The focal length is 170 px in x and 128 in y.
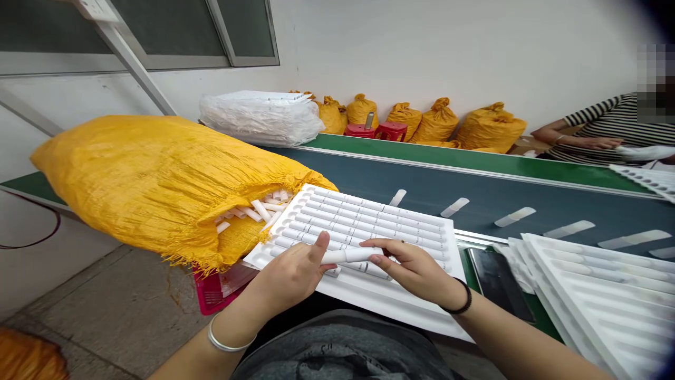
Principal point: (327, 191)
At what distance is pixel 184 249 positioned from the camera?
1.135 feet

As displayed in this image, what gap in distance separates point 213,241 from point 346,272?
0.314m

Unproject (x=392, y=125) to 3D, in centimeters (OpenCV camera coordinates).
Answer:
(74.4, -99.5, 188.8)

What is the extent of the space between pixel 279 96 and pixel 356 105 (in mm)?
1444

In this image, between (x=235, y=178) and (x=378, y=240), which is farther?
(x=235, y=178)

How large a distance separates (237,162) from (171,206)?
242mm

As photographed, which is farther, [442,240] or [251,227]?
[251,227]

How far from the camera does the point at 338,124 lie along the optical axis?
1945 mm

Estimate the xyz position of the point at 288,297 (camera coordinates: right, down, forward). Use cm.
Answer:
(-4.5, 16.3, 19.2)

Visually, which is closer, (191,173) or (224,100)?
(191,173)

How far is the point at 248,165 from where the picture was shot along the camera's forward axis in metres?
0.561

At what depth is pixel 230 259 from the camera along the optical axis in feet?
1.183

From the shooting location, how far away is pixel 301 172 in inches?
20.74

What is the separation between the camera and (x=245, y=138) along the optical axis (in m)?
0.803

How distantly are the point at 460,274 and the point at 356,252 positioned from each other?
10.95 inches

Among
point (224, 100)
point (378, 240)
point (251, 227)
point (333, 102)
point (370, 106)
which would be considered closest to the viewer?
point (378, 240)

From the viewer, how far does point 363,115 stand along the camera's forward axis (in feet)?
6.549

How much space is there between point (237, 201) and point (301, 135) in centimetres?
55.8

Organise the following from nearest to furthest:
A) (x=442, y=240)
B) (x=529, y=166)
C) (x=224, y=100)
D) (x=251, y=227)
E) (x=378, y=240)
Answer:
(x=378, y=240) → (x=442, y=240) → (x=251, y=227) → (x=224, y=100) → (x=529, y=166)

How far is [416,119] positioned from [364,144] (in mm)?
1574

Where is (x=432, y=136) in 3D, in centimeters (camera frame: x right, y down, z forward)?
(137.9, -95.0, 216.8)

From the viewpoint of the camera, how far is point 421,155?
0.839 meters

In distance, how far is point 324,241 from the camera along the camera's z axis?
0.639 ft
